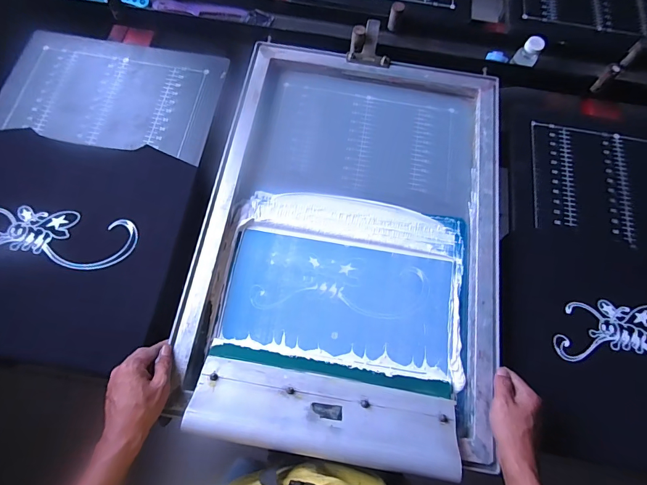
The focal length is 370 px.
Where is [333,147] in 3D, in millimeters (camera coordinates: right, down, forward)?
(18, -170, 665)

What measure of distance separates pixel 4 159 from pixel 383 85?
680 mm

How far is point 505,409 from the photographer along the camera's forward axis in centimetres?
46.0

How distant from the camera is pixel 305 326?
0.562m

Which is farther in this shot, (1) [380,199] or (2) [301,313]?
(1) [380,199]

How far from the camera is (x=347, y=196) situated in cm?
63.1

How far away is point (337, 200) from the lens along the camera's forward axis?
62.8 cm

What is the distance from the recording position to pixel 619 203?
2.132 ft

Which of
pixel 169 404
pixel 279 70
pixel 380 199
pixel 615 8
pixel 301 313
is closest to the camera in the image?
pixel 169 404

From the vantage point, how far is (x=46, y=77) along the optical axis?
685 mm

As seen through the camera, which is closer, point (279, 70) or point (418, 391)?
point (418, 391)

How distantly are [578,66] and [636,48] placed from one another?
0.317 feet

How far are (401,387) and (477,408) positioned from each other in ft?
0.345

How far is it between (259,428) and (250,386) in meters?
0.057

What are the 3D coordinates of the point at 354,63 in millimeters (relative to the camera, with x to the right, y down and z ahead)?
(59, -334, 696)

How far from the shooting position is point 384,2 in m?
0.793

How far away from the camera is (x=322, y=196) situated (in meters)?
0.630

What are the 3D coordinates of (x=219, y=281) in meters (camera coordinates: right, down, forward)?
(-0.162, 0.061, 0.575)

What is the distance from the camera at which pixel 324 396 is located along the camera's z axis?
50.0cm

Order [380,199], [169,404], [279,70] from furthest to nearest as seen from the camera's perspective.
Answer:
[279,70], [380,199], [169,404]

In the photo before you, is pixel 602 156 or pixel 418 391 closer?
pixel 418 391

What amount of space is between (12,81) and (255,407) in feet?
2.421

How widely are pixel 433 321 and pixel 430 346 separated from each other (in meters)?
0.037
